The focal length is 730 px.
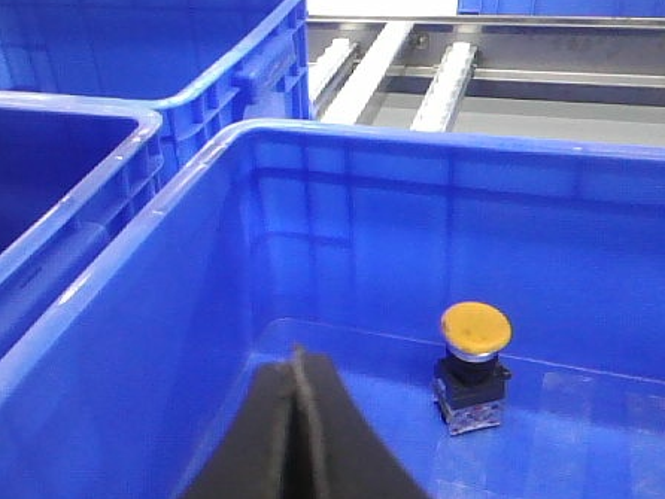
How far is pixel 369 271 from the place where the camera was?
1.582 ft

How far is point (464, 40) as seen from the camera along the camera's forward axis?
1.02 m

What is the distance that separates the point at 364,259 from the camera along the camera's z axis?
1.568ft

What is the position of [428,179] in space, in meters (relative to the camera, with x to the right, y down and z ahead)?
(0.056, -0.041, 0.430)

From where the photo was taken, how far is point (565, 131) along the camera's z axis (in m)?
0.92

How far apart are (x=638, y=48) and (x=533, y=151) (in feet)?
2.17

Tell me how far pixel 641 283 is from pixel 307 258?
0.661ft

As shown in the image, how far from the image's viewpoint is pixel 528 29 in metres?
0.99

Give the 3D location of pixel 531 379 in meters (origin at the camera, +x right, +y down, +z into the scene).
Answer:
(0.124, 0.081, 0.471)

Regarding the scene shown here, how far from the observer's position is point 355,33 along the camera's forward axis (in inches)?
41.55

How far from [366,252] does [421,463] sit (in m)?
0.13

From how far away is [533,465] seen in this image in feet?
1.39

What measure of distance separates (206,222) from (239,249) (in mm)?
52

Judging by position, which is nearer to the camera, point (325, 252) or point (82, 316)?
point (82, 316)

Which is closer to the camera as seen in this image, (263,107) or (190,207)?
(190,207)

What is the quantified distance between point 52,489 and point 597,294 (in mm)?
312

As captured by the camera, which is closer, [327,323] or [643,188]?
[643,188]

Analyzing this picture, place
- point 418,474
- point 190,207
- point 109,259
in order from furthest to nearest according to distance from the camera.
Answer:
point 418,474, point 190,207, point 109,259

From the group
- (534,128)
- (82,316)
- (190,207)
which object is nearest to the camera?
(82,316)

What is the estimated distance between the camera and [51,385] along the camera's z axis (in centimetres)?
29.6

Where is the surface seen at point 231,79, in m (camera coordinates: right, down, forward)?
(-0.078, -0.131, 0.555)

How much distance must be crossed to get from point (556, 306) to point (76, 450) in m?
0.29

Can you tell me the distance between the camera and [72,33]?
0.81m
